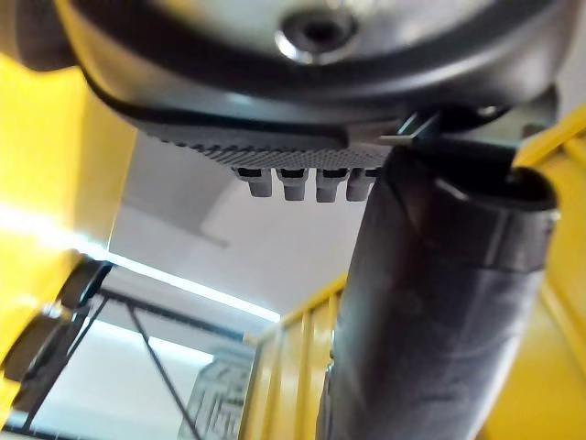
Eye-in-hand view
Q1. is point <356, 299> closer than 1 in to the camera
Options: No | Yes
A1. No

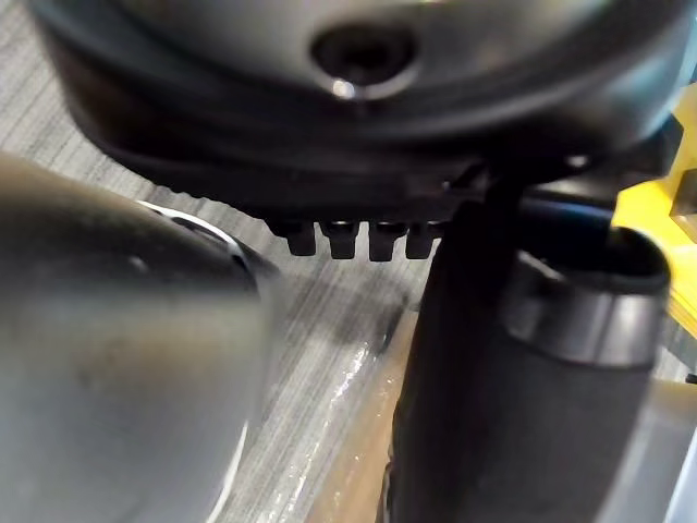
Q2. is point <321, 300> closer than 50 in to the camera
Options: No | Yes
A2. Yes

